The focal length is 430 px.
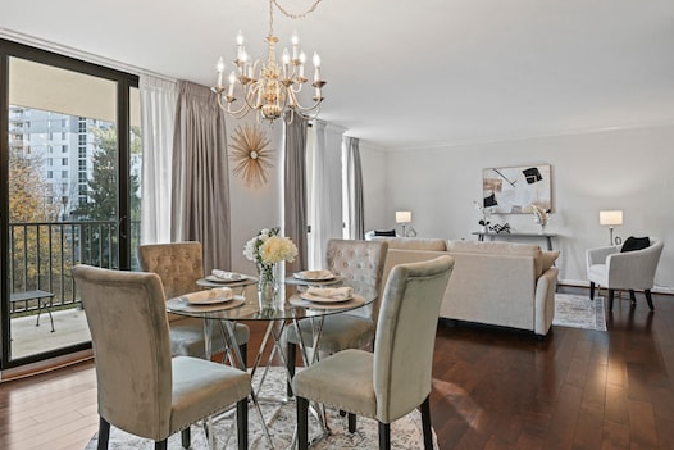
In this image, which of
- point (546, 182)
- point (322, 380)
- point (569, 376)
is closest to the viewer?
point (322, 380)

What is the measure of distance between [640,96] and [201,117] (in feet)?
15.5

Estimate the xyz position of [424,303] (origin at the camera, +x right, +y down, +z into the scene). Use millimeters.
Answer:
(361, 324, 1830)

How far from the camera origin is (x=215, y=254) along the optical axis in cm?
422

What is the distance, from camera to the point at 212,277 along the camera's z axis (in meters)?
2.67

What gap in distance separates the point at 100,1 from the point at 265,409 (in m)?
2.63

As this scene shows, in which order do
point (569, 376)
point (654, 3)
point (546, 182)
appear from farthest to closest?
1. point (546, 182)
2. point (569, 376)
3. point (654, 3)

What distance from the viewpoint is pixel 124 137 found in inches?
146

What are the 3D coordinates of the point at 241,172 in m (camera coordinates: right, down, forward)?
(-1.08, -0.59, 4.78)

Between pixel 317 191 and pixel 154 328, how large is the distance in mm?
4602

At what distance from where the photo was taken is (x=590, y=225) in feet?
22.1

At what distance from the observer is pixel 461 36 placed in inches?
124

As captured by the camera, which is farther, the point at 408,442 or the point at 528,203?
the point at 528,203

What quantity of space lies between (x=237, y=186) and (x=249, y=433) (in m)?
2.94

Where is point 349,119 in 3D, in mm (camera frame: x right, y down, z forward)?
(159, -1453, 5946)

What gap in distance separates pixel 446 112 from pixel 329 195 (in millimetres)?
1977

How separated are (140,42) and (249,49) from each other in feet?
2.63

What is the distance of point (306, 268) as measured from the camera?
5623 mm

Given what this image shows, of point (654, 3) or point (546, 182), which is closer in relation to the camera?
point (654, 3)

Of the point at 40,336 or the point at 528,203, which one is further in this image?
the point at 528,203

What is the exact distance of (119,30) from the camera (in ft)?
9.41

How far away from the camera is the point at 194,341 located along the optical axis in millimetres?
2456

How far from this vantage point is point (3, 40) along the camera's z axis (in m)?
2.88
